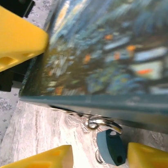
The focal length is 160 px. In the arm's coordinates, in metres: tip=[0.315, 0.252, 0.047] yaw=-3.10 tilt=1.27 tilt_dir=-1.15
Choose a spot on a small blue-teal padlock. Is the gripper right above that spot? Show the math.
Small blue-teal padlock: at (110, 147)
Going straight down, the gripper lands at: (137, 159)
Offset right in the image: about -0.005 m
Offset up in the image: about 0.006 m
Image right, in the arm's axes = (cos(yaw), sin(yaw)) = (cos(-3.10), sin(-3.10)) = (-0.999, -0.042)
Image up, in the arm's axes = (-sin(yaw), cos(yaw)) = (0.042, -0.999)
Move = offset right * image right + offset up * image up = -0.005 * (-0.999, -0.042) + 0.006 * (0.042, -0.999) = (0.005, -0.006) m
Target = tip + move = (0.315, 0.252) + (0.005, -0.006) = (0.320, 0.246) m
Length of the move = sqrt(0.005^2 + (-0.006)^2) = 0.008 m
Lined up (within 0.02 m)? 0.008 < 0.02, so yes
